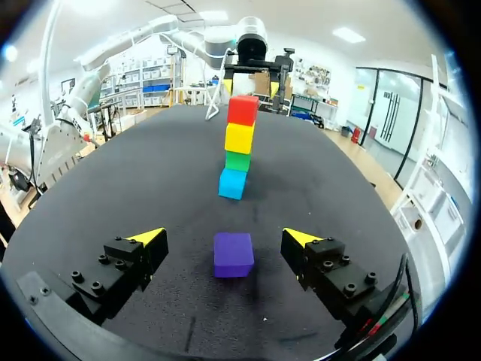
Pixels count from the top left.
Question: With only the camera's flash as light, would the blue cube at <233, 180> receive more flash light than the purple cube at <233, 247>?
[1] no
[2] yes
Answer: [1] no

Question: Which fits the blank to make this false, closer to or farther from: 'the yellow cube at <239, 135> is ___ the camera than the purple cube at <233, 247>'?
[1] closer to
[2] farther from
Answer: [1] closer to

